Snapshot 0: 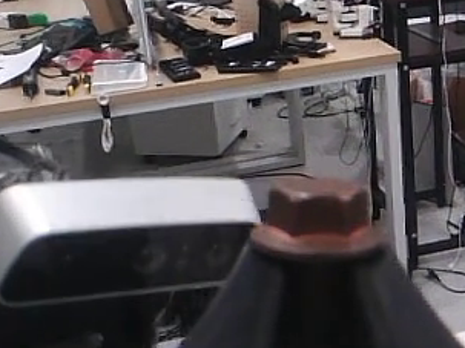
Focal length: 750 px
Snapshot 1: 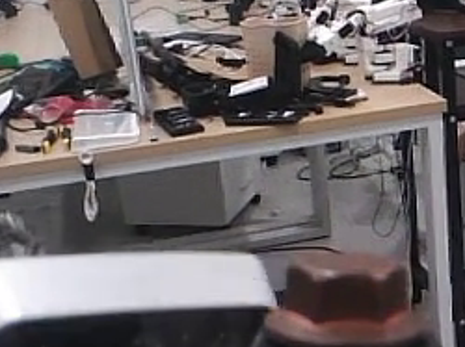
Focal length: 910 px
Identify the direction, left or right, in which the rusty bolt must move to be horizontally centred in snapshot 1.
Left.
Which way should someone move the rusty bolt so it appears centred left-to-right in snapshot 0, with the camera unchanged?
Left.
